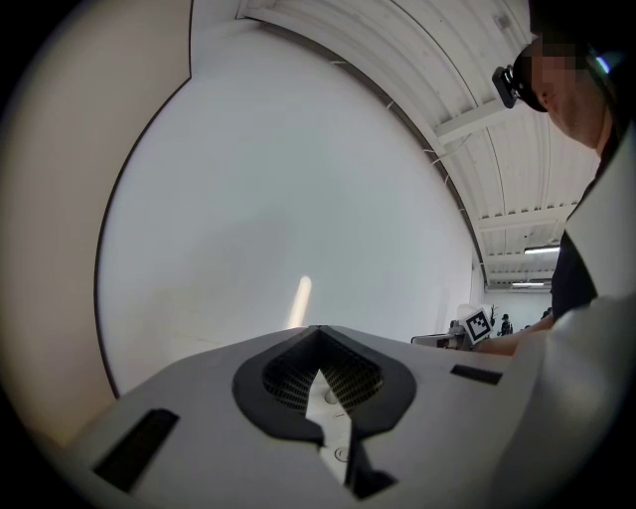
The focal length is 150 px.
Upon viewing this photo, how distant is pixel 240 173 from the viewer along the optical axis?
41.6 cm

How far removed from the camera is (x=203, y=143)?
35.1cm

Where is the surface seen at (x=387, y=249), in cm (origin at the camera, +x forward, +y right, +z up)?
(72.9, 34.7, 2.9)

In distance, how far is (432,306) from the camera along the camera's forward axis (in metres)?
1.009

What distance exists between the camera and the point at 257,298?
42.4 cm

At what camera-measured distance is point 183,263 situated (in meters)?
0.327

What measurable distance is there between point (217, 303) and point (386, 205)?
34.08 inches

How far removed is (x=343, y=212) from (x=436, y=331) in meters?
1.388

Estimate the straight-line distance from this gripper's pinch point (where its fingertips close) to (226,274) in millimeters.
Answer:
387

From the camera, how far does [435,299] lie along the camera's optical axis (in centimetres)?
104.4

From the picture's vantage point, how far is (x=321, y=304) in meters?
0.528

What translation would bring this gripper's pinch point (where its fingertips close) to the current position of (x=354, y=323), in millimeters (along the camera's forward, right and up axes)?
(487, 141, -240)

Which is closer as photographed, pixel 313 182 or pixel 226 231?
pixel 226 231

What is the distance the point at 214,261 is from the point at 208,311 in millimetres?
143

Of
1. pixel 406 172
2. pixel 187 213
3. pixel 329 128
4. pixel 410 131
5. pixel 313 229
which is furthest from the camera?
pixel 410 131

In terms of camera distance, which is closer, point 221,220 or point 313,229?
point 221,220

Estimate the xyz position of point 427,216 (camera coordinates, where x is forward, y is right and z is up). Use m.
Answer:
(1.046, 0.883, 0.314)

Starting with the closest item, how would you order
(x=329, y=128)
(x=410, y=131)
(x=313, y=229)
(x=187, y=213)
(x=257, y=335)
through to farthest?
(x=187, y=213) → (x=257, y=335) → (x=313, y=229) → (x=329, y=128) → (x=410, y=131)

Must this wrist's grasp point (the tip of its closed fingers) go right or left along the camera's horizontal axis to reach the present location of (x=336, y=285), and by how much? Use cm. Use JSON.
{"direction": "right", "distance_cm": 5.8}

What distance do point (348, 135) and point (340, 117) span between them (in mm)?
131

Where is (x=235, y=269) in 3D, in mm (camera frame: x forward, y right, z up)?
(398, -243, -44)

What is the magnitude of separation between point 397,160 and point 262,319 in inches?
48.10

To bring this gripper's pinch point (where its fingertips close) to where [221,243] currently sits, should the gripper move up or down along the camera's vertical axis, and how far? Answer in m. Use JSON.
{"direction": "up", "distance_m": 0.087}

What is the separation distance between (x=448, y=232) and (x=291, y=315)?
178.9 centimetres

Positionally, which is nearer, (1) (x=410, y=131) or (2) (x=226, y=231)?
(2) (x=226, y=231)

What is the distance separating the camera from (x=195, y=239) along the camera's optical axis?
0.347 metres

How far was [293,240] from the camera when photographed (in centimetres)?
49.3
